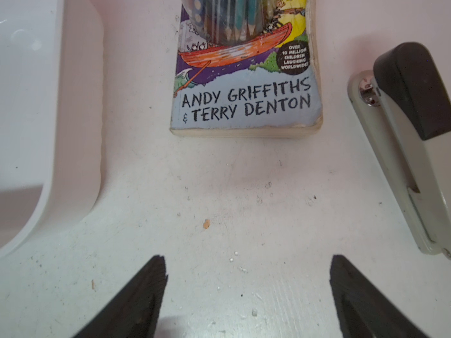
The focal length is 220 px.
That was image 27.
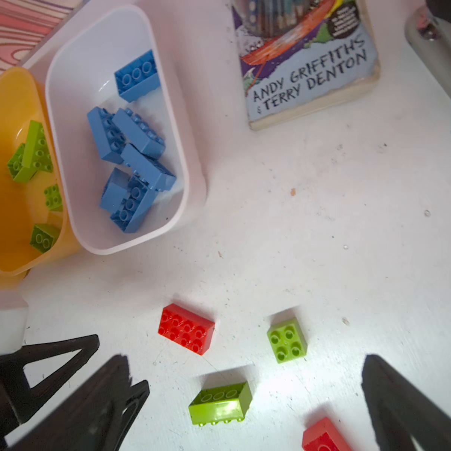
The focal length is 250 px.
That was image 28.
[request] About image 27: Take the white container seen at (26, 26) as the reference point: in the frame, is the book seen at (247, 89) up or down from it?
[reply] down
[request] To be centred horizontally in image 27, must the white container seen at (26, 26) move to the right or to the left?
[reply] right
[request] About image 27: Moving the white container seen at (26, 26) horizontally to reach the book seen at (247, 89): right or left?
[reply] right
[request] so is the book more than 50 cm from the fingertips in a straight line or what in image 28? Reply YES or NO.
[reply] NO.
